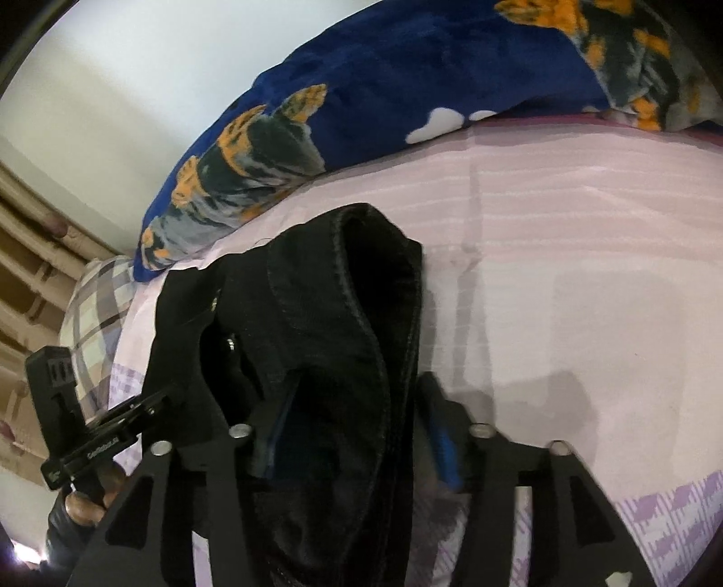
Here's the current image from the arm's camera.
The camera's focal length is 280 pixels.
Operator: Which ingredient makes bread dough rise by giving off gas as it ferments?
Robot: Yeast
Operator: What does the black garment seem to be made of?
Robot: Woven cloth, probably denim
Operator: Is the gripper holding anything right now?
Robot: It doesn't seem to be gripping anything yet, as its jaws are open with part of the clothing between them.
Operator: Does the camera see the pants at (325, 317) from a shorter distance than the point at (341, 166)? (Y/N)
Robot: Y
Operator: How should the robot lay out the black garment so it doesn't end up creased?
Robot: Lift it by the edges and smooth it out flat before folding it.
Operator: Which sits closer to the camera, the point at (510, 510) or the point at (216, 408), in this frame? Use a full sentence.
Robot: The point at (510, 510) and the point at (216, 408) differ in depth, and the closer of them is the point at (510, 510).
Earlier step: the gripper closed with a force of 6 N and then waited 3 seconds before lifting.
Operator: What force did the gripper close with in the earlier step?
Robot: It closed with a force of 6 N.
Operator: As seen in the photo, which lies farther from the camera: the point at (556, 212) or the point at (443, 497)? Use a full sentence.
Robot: Out of the point at (556, 212) and the point at (443, 497), the one further from the camera is the point at (556, 212).
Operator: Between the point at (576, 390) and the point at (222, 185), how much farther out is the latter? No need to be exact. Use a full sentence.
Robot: From the camera, the point at (222, 185) is more distant than the point at (576, 390) by 14 cm.
